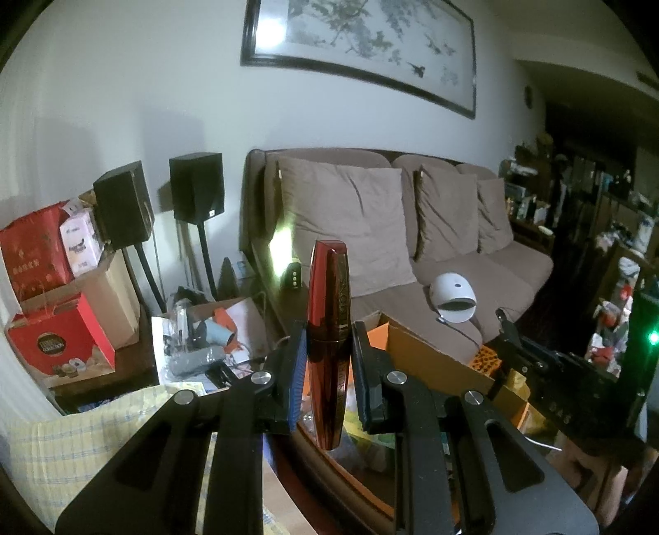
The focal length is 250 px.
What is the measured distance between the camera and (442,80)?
1.207 meters

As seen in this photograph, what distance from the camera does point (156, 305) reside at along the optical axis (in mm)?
926

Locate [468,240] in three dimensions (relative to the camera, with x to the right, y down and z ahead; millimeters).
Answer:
(800, -141, 1287)

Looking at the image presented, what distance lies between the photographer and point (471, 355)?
28.91 inches

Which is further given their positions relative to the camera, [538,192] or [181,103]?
[538,192]

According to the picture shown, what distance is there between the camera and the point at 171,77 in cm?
62.8

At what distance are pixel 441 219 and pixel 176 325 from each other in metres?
1.217

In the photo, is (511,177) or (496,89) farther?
(511,177)

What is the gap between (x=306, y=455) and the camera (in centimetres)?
25.7

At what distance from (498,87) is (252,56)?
2.221m

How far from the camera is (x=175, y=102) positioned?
0.691 metres

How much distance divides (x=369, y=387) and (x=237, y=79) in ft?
3.631

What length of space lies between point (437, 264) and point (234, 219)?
974mm

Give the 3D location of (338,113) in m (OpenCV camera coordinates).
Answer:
(0.053, -0.707, 1.036)

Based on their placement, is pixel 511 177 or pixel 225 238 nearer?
pixel 225 238

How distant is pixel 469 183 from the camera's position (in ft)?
4.139

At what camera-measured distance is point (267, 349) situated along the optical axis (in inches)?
27.74
